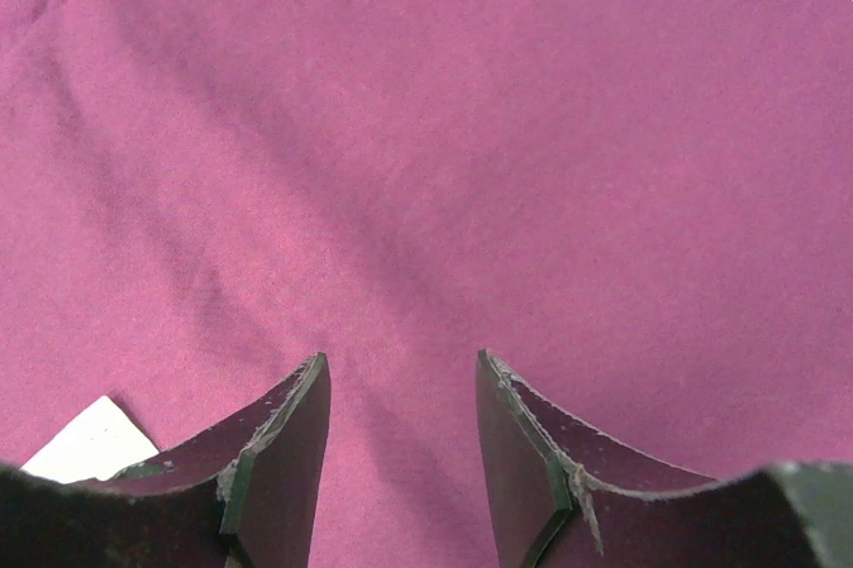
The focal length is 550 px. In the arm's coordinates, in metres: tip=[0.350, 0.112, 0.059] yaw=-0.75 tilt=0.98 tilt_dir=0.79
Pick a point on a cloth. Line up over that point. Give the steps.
Cloth: pixel (613, 189)
Spot straight below the gripper: (396, 364)
Offset right in the picture: about 0.082 m
Offset up in the picture: about 0.065 m
Picture right, in the arm's axes = (cos(yaw), sin(yaw)) = (cos(-0.75), sin(-0.75)) = (0.732, -0.682)
Picture up, in the arm's axes = (-sin(yaw), cos(yaw)) = (0.682, 0.732)
Move = offset right * picture right + offset up * picture up = 0.082 * (0.732, -0.682) + 0.065 * (0.682, 0.732) = (0.104, -0.008) m
Goal = tip + move = (0.350, 0.112) + (0.104, -0.008) = (0.454, 0.104) m
Distance to move = sqrt(0.104^2 + (-0.008)^2) = 0.104 m
Lined up before the move (within 0.02 m)? 0.104 >= 0.02, so no
